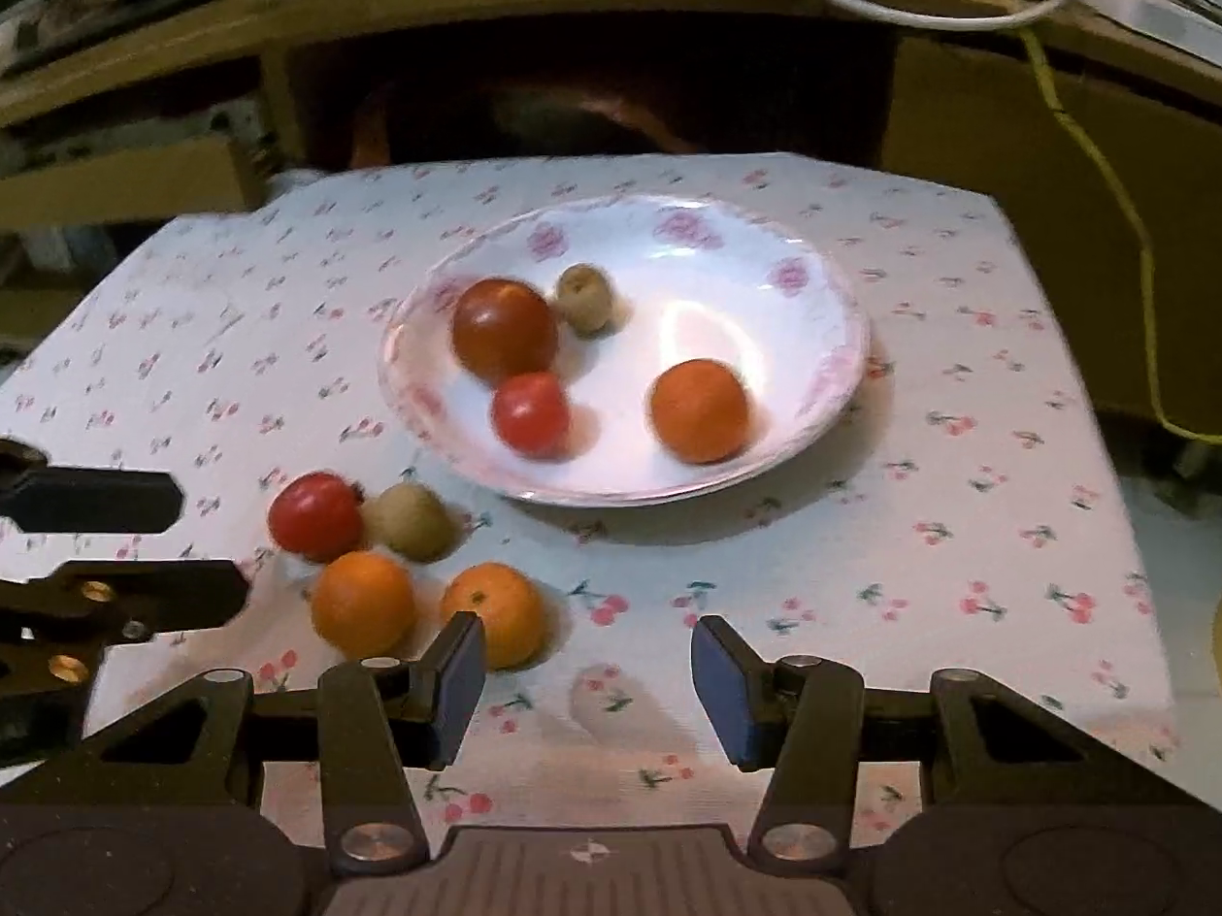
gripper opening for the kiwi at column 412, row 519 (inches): 0.9
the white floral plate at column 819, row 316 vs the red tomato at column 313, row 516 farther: white floral plate
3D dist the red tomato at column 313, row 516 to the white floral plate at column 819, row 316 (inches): 7.9
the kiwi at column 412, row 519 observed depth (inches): 9.1
